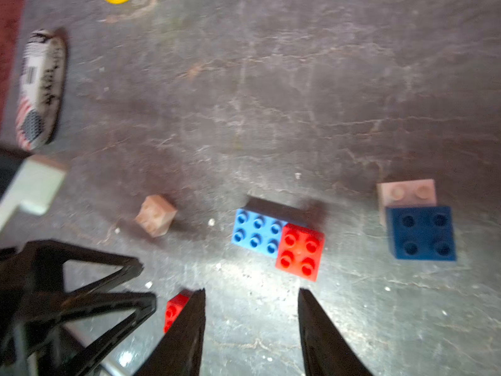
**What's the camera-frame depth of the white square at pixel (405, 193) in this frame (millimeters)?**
That's 155 millimeters.

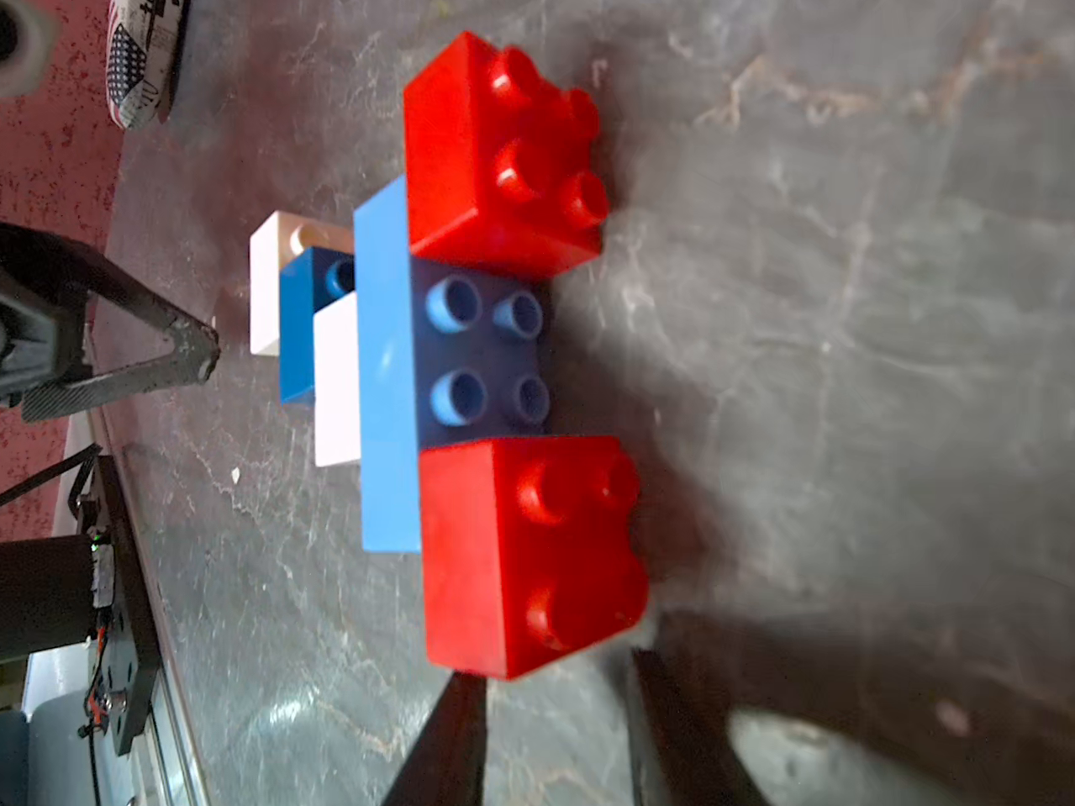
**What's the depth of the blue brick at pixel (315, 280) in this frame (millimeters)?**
That's 135 millimeters.

